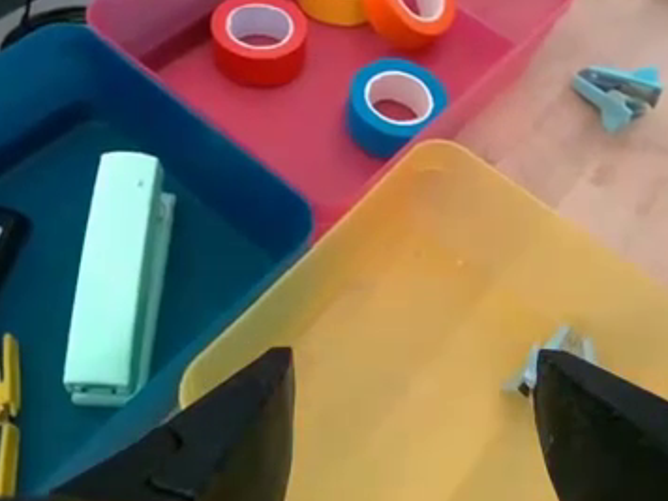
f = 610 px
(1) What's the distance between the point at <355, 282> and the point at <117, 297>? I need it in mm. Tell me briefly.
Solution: It comes to 125 millimetres.
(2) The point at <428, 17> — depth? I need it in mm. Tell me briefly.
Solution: Close to 411 millimetres.
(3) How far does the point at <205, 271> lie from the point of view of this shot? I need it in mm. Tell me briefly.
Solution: It's 331 millimetres away.
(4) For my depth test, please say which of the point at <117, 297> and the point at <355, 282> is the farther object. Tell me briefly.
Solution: I think the point at <355, 282>.
